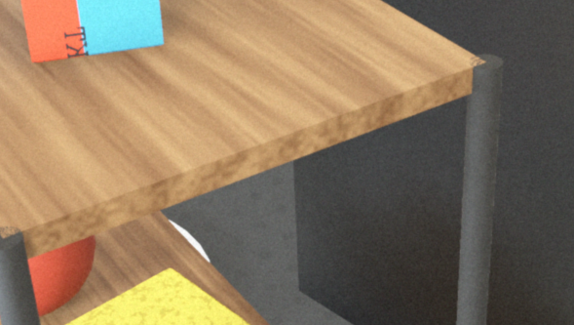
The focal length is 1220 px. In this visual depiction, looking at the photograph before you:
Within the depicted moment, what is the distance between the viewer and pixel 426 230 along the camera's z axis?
716 millimetres

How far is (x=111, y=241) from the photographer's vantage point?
2.174ft

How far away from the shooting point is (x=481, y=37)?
62.2 centimetres

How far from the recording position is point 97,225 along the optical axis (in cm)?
32.6

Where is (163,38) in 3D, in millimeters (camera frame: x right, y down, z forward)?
(-41, -41, 402)

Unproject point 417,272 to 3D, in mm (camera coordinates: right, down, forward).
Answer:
(79, 67, 739)

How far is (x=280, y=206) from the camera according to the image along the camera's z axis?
3.501 feet

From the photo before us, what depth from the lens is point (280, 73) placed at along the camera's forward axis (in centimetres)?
37.8

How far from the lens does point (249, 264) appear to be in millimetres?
998

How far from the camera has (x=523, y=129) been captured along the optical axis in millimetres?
626

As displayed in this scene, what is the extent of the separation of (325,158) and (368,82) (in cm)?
39.0

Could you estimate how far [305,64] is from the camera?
382 millimetres

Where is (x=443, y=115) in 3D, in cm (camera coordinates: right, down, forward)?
(8.5, -2.5, 66.6)

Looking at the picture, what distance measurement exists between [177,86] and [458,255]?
363 millimetres
